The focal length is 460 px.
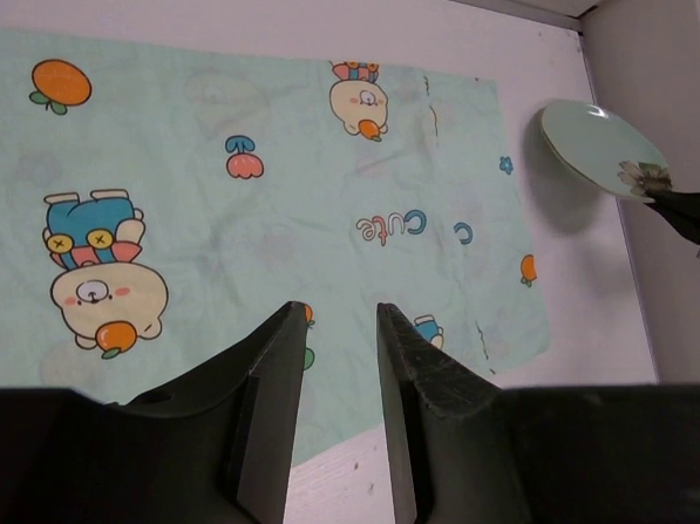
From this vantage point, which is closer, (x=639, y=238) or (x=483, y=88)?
(x=483, y=88)

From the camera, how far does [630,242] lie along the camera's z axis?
0.748 meters

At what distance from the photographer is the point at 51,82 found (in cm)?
32.6

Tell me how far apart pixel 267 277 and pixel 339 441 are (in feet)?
0.522

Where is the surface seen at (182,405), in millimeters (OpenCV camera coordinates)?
(-25, 21, 68)

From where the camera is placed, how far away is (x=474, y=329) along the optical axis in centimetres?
51.4

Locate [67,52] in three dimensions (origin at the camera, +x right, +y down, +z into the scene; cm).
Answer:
(-20.7, -15.4, 33.4)

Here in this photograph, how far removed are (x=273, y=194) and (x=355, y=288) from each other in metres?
0.116

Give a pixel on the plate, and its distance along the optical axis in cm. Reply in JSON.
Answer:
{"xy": [593, 149], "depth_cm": 62.4}

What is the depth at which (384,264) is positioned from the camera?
0.459m

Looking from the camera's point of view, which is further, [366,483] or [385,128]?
[385,128]

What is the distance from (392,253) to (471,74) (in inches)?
11.00

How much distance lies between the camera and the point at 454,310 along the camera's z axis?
0.502 metres

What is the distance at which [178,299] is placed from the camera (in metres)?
0.351

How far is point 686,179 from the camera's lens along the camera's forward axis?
2.305 ft

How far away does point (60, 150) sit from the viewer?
1.059ft

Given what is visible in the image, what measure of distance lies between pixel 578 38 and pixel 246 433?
2.855ft

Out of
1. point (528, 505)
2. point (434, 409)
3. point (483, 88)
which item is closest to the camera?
point (528, 505)
